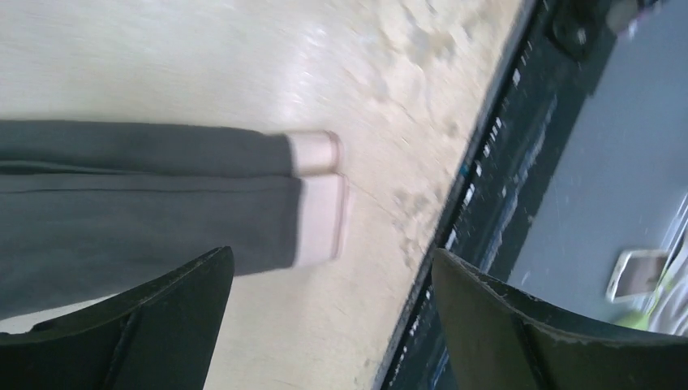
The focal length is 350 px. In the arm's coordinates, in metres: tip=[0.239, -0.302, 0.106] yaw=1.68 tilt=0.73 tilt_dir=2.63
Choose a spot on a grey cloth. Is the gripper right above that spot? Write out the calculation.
Grey cloth: pixel (127, 195)
Going straight down, the gripper lands at: (275, 204)
Error right in the picture ≈ -0.078 m
Error up in the picture ≈ 0.015 m
Picture right, in the arm's axes = (cos(yaw), sin(yaw)) = (cos(1.68), sin(1.68)) = (-0.109, 0.994)
Picture up, in the arm's axes = (-sin(yaw), cos(yaw)) = (-0.994, -0.109)
Move = error right · picture right + error up · picture up = -0.078 · (-0.109, 0.994) + 0.015 · (-0.994, -0.109) = (-0.006, -0.079) m
Goal = tip + move = (0.239, -0.302) + (-0.006, -0.079) = (0.233, -0.381) m
Length of the move = √((-0.006)² + (-0.079)²) = 0.079 m
Lined up (within 0.02 m)? 0.079 ≥ 0.02, so no
